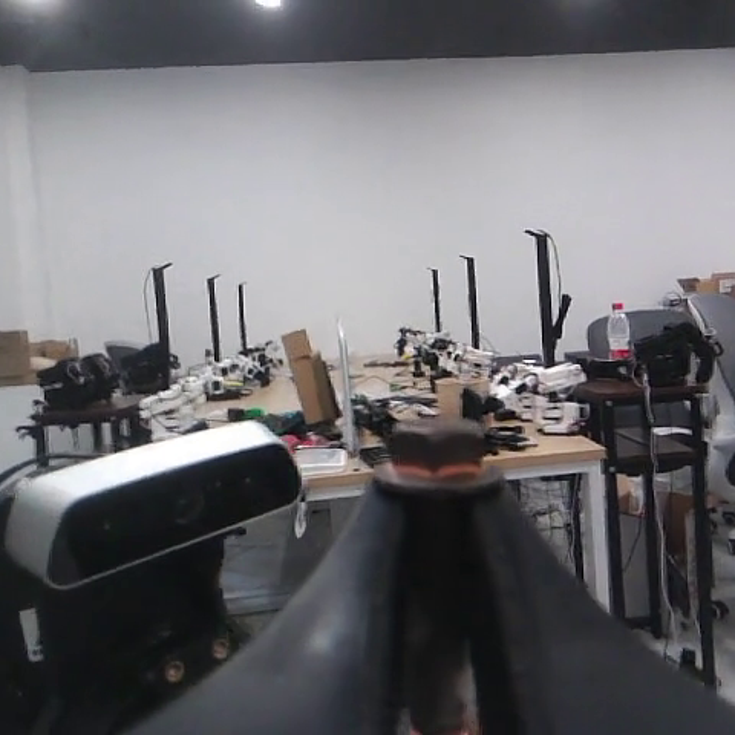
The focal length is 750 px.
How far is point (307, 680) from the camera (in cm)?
6.7
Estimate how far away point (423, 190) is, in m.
4.537
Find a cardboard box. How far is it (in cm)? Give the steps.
Pixel: (8, 348)
Endpoints: (6, 331), (6, 377)
Size in the image = 377 - 331 = 46 px
Actual size ~ 23.5 cm
Depth = focal length * actual size / size in the image = 750 * 23.5 / 46 = 383.2 cm
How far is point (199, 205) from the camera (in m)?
4.492
